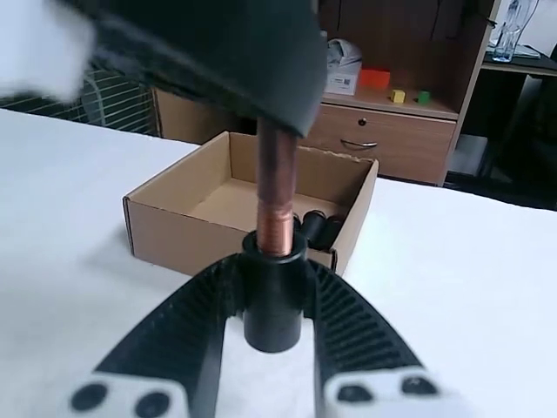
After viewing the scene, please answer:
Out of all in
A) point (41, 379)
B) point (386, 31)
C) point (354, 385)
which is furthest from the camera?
point (386, 31)

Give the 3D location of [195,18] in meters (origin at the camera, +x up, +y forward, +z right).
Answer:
(0.032, 0.067, -0.015)

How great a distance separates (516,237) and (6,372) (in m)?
0.466

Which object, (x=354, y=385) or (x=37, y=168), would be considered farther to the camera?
(x=37, y=168)

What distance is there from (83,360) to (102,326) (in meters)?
0.029

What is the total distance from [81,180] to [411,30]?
5.249 feet

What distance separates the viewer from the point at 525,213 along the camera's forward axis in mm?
477

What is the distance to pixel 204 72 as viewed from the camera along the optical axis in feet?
0.238

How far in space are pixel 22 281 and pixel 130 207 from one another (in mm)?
101

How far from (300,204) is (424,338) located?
0.700 feet

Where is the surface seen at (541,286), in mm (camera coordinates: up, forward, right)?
(-70, 360, 234)

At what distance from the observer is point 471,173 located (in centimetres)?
213.9

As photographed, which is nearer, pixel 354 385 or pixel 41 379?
pixel 354 385

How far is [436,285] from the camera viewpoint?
342mm

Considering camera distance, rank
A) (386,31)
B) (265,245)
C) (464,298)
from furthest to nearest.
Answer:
(386,31) > (464,298) > (265,245)

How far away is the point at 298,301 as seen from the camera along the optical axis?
5.18 inches

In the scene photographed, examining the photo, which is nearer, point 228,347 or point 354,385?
point 354,385

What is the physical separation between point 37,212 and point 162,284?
6.65 inches

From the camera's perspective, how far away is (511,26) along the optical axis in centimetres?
194.1

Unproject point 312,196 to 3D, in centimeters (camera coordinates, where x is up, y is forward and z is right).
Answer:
(1.6, 47.7, 3.2)

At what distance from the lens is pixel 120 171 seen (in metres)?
0.467

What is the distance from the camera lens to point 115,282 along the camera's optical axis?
0.315 meters

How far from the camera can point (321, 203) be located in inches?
18.44
